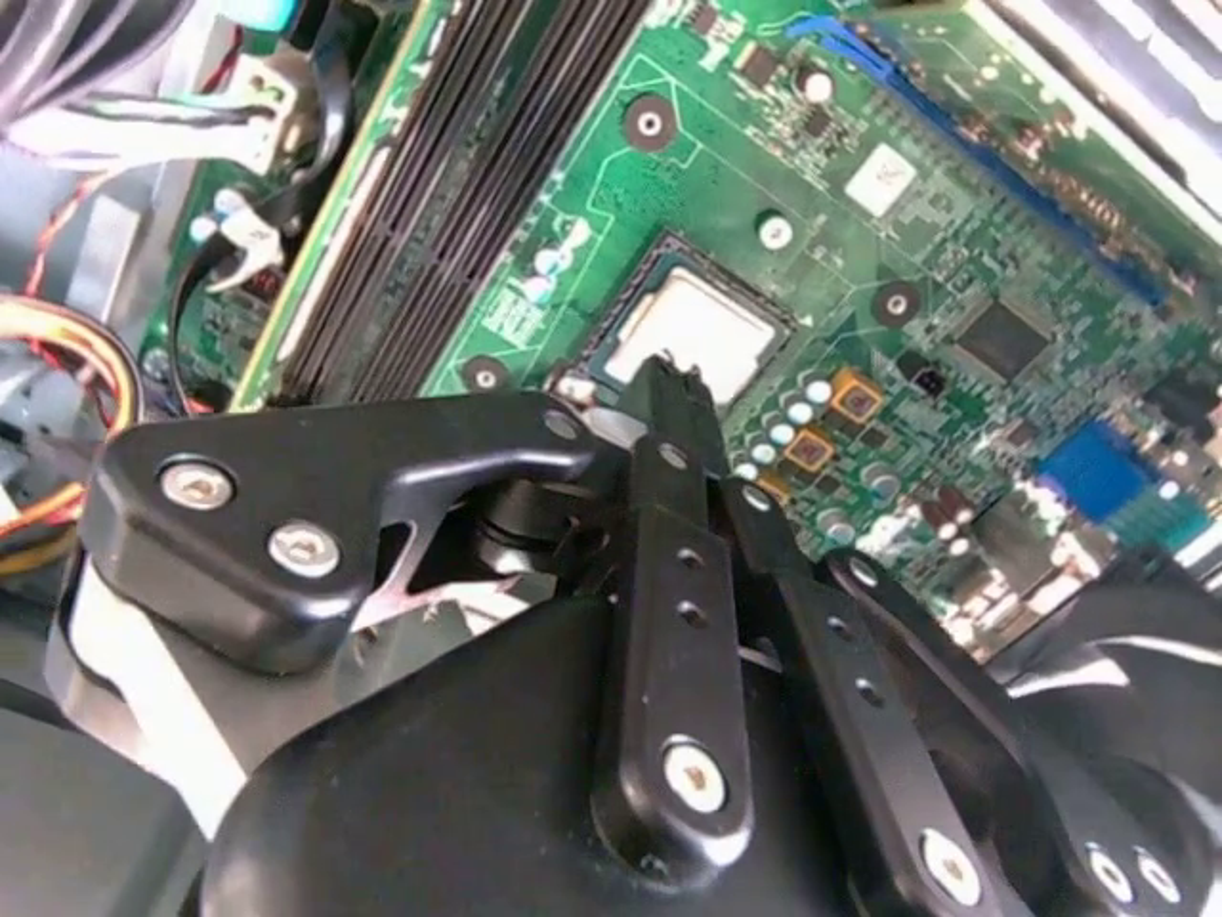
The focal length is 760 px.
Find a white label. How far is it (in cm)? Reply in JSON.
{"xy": [884, 176], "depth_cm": 17.3}
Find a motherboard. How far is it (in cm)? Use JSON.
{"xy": [948, 329], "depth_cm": 19.2}
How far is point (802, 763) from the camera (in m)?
0.079
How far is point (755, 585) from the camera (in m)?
0.104
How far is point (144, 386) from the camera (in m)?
0.177
